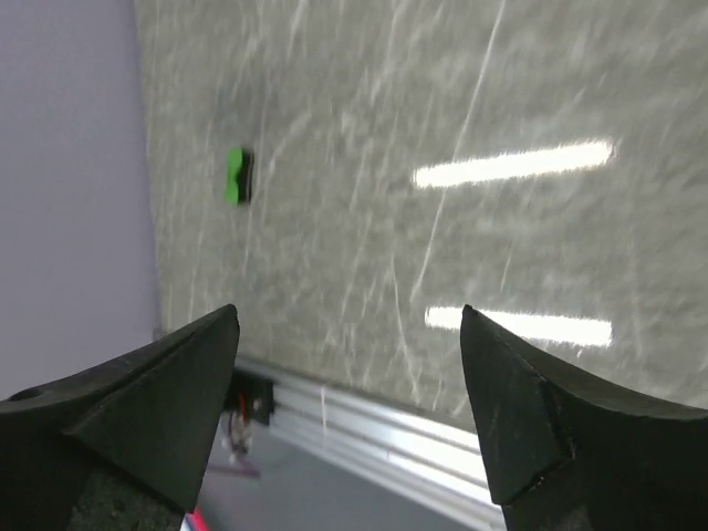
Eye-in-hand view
1. Which is farther from the spot the photo was taken from, the point at (543, 222) or the point at (308, 111)?
A) the point at (543, 222)
B) the point at (308, 111)
B
2. The point at (395, 313) nearer to the lens than the point at (618, 93)?
A) No
B) Yes
A
3. Who is nearer to the camera, the point at (91, 127) or the point at (38, 503)?
A) the point at (38, 503)
B) the point at (91, 127)
A
